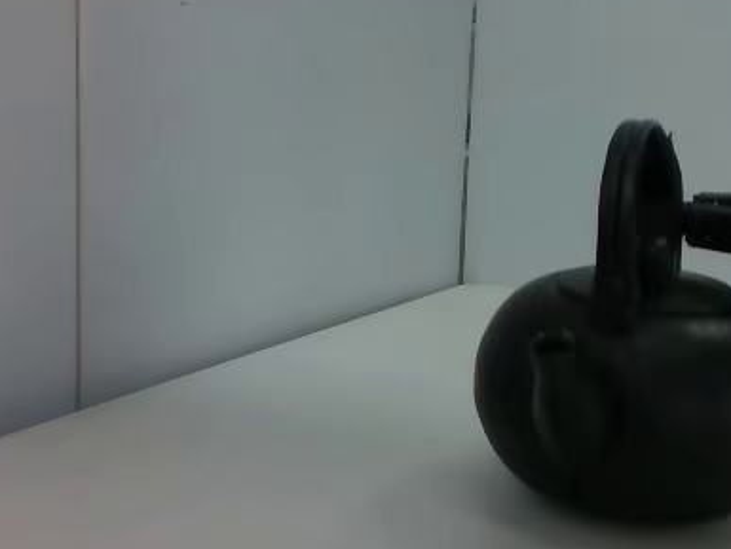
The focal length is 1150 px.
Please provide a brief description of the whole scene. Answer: A dark kettle with an upright arched handle rests on a plain white surface at the right side of the view, partly cut off by the edge of the photograph. A dark piece, which may be part of a gripper, extends in from the right edge near the handle. Pale, plain wall panels with narrow seams stand behind the surface.
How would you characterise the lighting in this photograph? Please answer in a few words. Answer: Dim and rather flat.
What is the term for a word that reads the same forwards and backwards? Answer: Such a word is called a palindrome.
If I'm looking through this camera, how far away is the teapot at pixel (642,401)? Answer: about 16.8 in
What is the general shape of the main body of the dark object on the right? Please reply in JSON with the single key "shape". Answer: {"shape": "rounded"}
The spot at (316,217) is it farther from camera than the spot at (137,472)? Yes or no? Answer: yes
